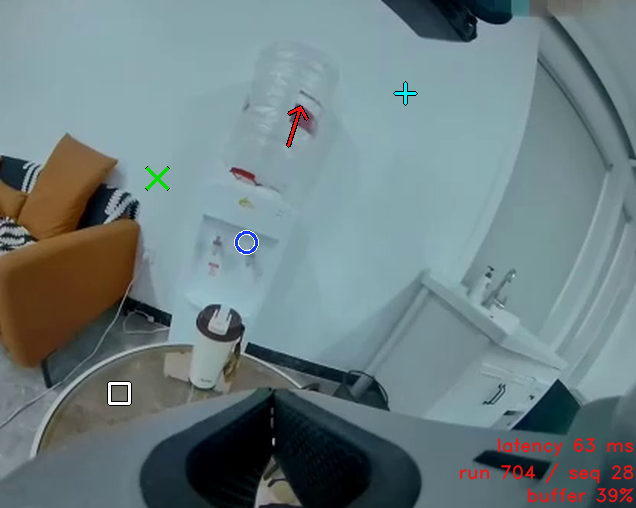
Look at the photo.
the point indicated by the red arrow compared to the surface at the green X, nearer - the point indicated by the red arrow
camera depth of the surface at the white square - 31 cm
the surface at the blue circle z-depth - 68 cm
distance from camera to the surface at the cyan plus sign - 91 cm
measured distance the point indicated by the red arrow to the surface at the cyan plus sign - 59 cm
